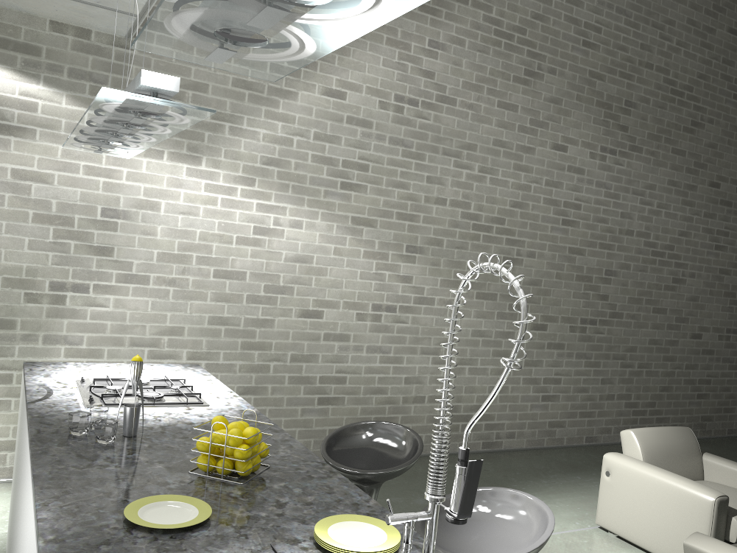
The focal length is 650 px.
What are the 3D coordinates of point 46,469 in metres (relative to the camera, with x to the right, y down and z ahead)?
(-0.94, 0.56, 1.90)

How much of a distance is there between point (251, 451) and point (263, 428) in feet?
1.98

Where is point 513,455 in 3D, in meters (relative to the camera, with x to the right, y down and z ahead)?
(1.36, 1.68, 6.14)

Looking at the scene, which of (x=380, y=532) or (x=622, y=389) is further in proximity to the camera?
(x=622, y=389)

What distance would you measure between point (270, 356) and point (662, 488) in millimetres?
2855

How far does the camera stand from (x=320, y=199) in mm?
5154

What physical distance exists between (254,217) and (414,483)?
238 centimetres

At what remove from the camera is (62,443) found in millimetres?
2142

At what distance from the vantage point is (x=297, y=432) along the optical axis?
5.21 metres

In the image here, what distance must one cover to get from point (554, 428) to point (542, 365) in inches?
26.7

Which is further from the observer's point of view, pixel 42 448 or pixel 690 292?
pixel 690 292

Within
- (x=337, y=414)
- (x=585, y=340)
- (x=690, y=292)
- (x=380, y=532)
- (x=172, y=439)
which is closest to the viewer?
(x=380, y=532)

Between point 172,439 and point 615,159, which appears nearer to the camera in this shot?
point 172,439

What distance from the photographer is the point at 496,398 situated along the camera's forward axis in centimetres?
618

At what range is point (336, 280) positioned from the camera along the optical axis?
17.3 ft

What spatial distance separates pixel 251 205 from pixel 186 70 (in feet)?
3.42

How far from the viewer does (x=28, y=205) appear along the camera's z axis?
13.7 feet

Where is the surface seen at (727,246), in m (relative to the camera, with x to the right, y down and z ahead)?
(4.21, -0.35, 7.69)

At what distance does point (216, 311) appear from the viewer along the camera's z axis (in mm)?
4822

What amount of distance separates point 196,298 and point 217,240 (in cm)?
45

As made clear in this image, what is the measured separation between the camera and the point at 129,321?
4532 millimetres

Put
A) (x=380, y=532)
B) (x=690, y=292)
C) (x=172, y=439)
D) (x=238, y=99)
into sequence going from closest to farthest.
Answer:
(x=380, y=532)
(x=172, y=439)
(x=238, y=99)
(x=690, y=292)

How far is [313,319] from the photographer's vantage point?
5200 mm
